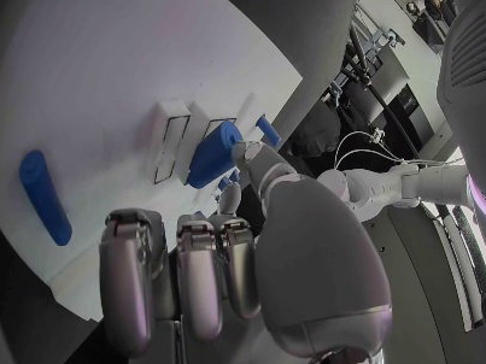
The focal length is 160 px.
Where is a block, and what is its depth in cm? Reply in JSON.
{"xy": [214, 154], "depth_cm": 12.9}
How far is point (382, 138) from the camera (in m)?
2.261
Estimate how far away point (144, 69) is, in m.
0.061
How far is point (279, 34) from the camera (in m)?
0.135
